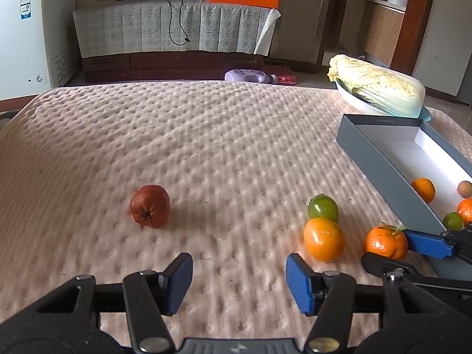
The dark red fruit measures 3.3 cm across.
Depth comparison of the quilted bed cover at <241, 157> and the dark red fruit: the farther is the quilted bed cover.
